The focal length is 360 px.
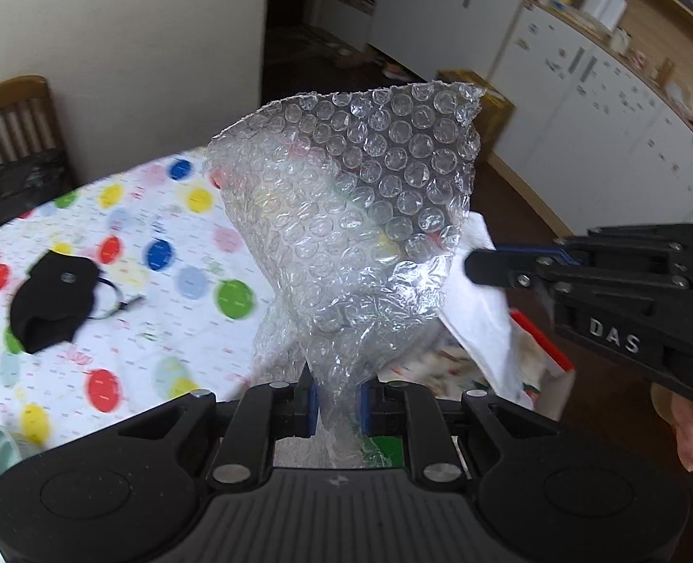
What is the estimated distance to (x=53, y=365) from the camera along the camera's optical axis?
0.943 feet

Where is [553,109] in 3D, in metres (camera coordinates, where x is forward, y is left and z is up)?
(1.342, -0.974, 0.801)

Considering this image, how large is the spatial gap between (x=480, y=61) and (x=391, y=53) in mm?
694

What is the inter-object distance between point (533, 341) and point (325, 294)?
0.276 m

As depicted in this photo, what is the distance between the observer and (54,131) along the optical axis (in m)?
0.681

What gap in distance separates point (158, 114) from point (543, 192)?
175.1cm

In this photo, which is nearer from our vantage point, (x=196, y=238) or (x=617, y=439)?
(x=196, y=238)

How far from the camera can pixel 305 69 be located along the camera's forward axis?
2.040 metres

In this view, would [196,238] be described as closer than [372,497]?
No

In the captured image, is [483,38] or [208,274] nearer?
[208,274]

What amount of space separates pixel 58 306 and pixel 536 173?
1.906 meters

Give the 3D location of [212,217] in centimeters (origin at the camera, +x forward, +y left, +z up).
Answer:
(42.6, 16.7, 8.1)

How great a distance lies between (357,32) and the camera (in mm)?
2089

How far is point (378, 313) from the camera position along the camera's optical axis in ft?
0.362

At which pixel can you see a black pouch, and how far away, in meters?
(53, 298), 0.303 meters

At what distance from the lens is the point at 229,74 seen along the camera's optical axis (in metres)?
1.036

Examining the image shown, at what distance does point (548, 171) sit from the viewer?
1527 mm

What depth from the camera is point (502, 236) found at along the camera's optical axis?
1.545 meters
